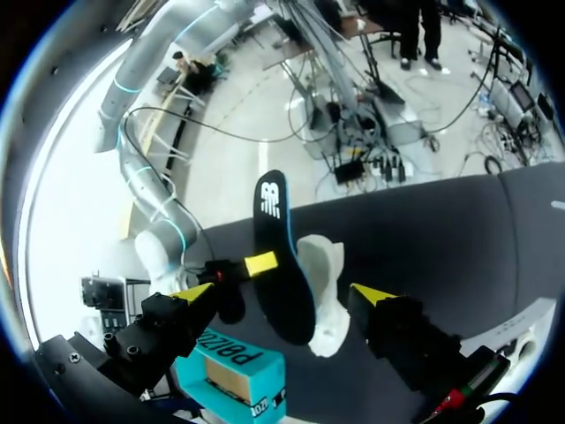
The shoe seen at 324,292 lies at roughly 0.328 m from the camera.
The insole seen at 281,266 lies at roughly 0.242 m from the camera.
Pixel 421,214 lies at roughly 0.342 m from the camera.
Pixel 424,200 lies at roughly 0.343 m from the camera.
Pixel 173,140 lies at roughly 3.011 m from the camera.
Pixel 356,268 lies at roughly 0.398 m from the camera.
